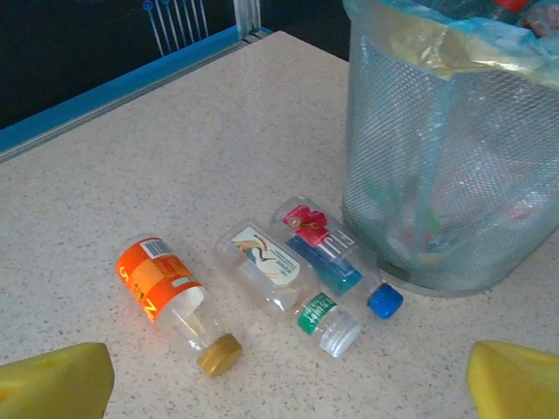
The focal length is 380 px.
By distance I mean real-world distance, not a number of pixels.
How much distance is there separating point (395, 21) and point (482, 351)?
187 millimetres

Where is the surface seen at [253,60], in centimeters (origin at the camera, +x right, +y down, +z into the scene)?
(-4.9, -28.1, 72.5)

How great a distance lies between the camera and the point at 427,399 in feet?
1.108

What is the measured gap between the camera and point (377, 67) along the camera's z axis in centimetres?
25.9

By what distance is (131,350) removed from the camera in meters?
0.375

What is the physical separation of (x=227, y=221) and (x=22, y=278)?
0.798 ft

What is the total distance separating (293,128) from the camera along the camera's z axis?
59.1 cm

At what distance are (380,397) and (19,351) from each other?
1.174 ft

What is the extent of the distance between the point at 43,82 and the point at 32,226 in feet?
0.954

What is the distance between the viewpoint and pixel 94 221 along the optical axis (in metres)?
0.484

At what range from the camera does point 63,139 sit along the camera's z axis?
0.593m

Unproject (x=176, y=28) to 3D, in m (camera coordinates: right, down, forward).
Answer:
(-0.202, -0.354, 0.750)

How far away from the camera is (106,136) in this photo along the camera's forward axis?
59.5cm

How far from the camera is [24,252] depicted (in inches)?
17.96

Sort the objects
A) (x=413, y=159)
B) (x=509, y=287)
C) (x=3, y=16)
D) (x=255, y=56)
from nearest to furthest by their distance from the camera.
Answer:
(x=413, y=159)
(x=509, y=287)
(x=3, y=16)
(x=255, y=56)

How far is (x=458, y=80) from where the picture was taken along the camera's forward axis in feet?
0.705

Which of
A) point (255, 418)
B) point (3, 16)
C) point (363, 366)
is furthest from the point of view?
point (3, 16)

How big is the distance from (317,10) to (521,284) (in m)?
0.570

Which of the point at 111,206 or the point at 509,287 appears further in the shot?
the point at 111,206

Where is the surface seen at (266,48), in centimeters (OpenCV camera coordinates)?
(-2.6, -31.7, 75.3)

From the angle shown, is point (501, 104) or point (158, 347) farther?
point (158, 347)

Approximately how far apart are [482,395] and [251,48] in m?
0.767

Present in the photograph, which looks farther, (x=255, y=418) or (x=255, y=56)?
(x=255, y=56)
